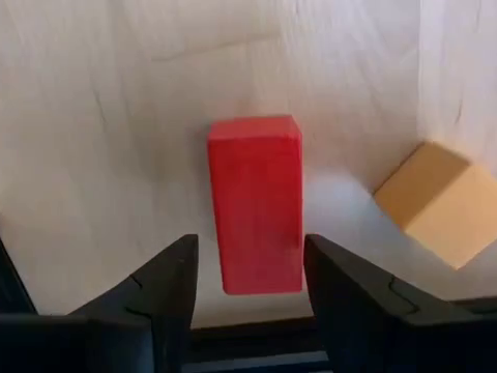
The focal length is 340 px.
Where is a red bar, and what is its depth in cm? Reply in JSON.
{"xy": [256, 203], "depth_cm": 10.8}
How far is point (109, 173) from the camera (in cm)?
14.0
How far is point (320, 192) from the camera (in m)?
0.137
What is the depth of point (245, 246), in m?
0.115
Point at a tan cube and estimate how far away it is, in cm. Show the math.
Position in the image: (451, 203)
Edge pixels: (419, 242), (482, 166)
Size in pixels = √((482 − 419)² + (242 − 166)²) = 99 px
Physical size ≈ 2.9 cm
Distance = focal length × physical size ÷ size in pixels = 340 × 2.9 ÷ 99 = 10.0 cm
